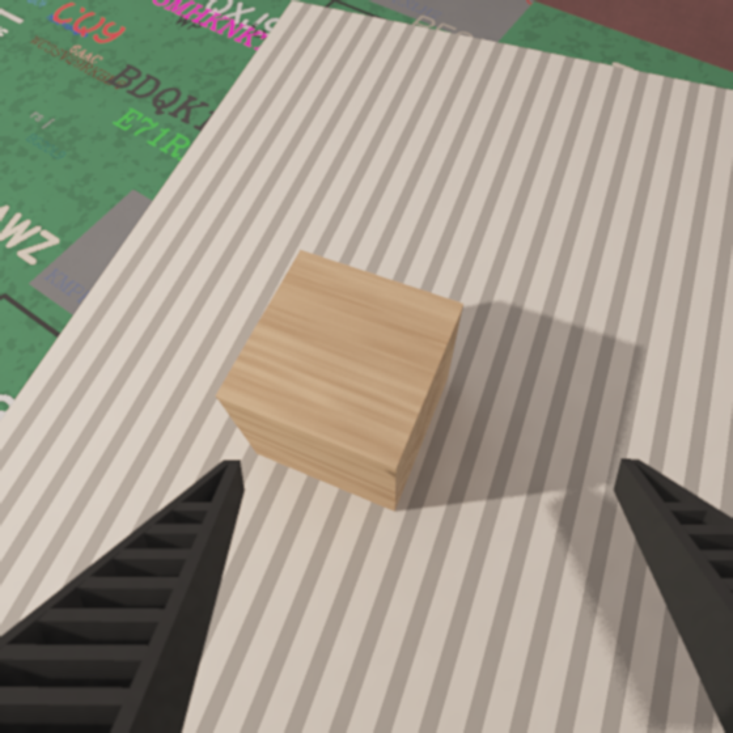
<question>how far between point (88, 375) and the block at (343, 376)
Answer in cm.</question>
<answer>Roughly 11.3 cm.</answer>
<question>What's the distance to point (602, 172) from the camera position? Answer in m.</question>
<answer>Roughly 0.240 m from the viewpoint.</answer>
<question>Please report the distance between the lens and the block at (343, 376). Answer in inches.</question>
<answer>Approximately 5.8 in.</answer>
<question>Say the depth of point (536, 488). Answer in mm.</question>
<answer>183 mm, roughly.</answer>
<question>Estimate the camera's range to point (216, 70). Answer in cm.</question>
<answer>That's 28.0 cm.</answer>
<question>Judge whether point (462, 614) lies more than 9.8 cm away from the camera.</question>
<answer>yes</answer>
